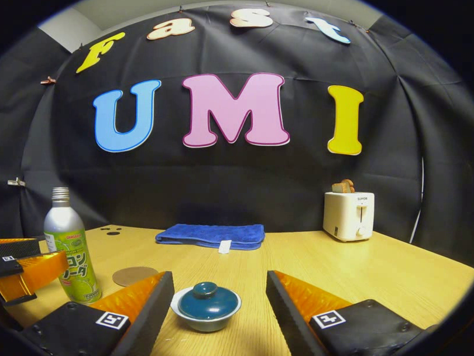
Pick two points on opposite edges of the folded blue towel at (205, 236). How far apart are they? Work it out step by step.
True size ~ 36.0 cm
Edge pixels: (155, 236), (264, 237)
Size in pixels = sqrt((264 - 155)**2 + (237 - 236)**2) = 109 px
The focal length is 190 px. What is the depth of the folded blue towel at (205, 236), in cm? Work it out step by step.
Distance = focal length * true size / size in pixels = 190 * 36.0 / 109 = 62.8 cm
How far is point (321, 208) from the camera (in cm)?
66.5
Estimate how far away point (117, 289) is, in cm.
25.2
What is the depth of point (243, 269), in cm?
38.1
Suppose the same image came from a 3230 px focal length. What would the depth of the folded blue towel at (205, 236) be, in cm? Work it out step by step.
Distance = focal length * true size / size in pixels = 3230 * 36.0 / 109 = 1066.8 cm
